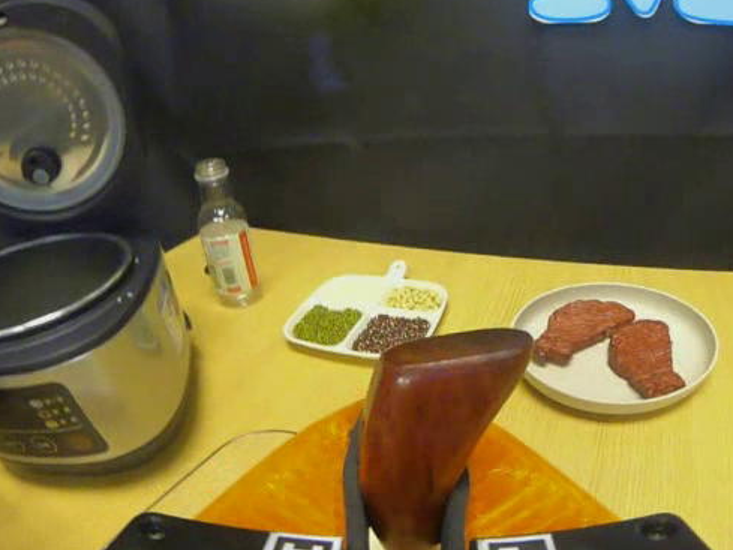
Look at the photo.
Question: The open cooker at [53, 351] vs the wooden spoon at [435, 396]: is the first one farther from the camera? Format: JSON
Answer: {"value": true}

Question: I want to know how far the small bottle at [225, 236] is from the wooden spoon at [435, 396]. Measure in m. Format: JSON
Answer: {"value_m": 0.489}

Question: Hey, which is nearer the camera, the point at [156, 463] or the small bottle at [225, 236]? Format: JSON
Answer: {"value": "point at [156, 463]"}

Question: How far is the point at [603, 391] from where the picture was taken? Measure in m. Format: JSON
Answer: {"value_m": 0.354}

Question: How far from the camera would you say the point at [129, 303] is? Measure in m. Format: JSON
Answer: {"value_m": 0.308}

